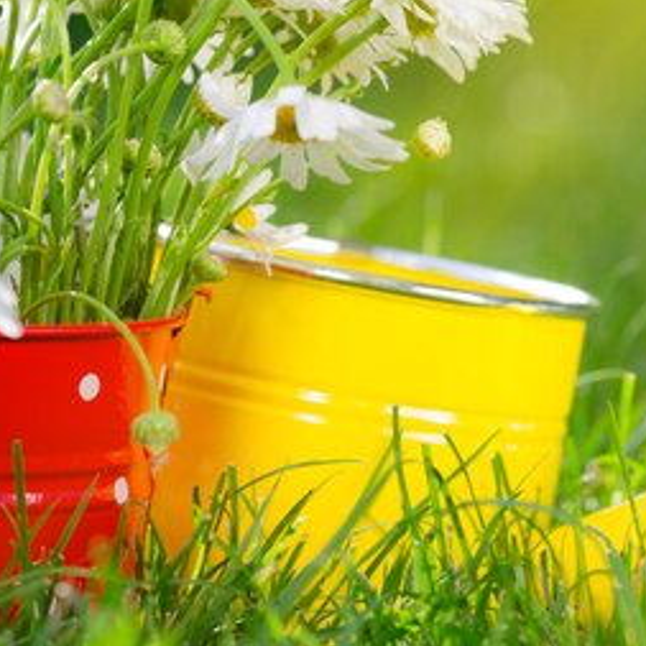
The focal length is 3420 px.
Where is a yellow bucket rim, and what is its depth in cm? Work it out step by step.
Location: (420, 282)
Edges: (215, 246), (598, 302)
Size in the image = sqrt((598 - 215)^2 + (302 - 246)^2) = 387 px
Actual size ≈ 10.8 cm
Distance from the camera = focal length * actual size / size in the image = 3420 * 10.8 / 387 = 95.4 cm
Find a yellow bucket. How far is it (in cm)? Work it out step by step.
Location: (368, 384)
Edges: (174, 414), (578, 353)
Size in the image = sqrt((578 - 174)^2 + (414 - 353)^2) = 409 px
Actual size ≈ 10.7 cm
Distance from the camera = focal length * actual size / size in the image = 3420 * 10.7 / 409 = 89.5 cm
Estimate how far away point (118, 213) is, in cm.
82.6
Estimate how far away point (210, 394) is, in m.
0.899
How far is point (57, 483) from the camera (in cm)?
81.4
